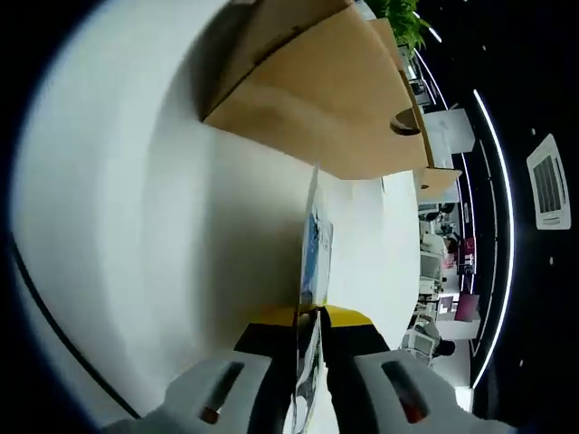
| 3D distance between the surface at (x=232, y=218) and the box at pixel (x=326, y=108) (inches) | 3 |
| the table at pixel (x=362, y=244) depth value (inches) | 9 |
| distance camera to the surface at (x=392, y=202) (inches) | 15 |
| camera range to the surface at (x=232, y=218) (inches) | 4 |
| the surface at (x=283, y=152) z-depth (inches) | 5 |
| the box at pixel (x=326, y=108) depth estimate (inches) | 3 |
